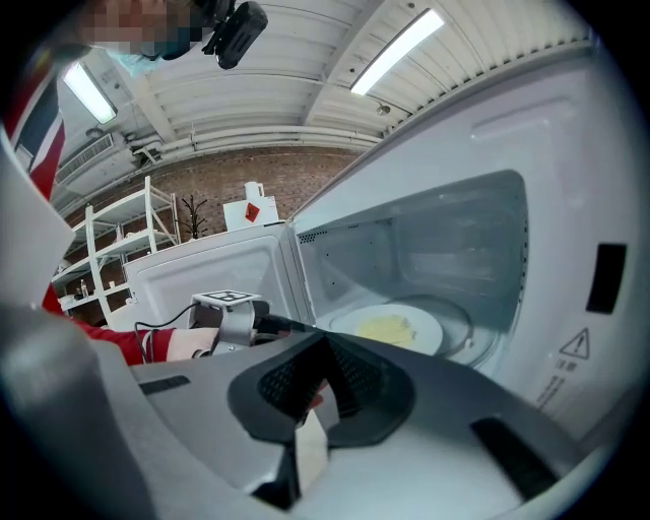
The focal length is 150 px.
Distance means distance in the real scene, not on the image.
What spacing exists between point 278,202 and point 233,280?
1.920 meters

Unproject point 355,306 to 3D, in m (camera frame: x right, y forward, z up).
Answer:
(0.067, 0.317, -0.106)

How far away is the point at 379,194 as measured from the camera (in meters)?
0.084

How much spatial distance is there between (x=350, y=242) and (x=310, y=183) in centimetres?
208.1

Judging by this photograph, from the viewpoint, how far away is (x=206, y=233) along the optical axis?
1.607m

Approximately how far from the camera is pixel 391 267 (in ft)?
1.203

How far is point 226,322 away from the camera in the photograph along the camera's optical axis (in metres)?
0.120

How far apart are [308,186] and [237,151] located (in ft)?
3.657

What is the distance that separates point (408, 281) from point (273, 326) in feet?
1.072

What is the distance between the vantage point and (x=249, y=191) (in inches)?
53.92

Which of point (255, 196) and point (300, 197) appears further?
point (300, 197)

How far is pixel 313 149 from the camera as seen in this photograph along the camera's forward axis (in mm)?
2082

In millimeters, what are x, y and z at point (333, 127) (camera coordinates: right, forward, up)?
(143, 2075, 2133)

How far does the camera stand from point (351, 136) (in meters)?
1.945

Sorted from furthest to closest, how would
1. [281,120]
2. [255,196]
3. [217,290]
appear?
[281,120] → [255,196] → [217,290]

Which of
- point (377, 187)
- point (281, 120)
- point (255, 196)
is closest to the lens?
point (377, 187)

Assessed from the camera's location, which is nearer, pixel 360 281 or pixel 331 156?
pixel 360 281

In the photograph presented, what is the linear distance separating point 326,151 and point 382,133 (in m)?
1.262

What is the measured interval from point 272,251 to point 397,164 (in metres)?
0.243

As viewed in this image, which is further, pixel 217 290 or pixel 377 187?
pixel 217 290

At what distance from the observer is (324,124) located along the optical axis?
6.448 feet

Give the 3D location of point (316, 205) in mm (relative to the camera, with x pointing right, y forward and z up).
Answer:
(-9, 161, 56)

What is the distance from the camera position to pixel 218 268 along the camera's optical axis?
236 mm
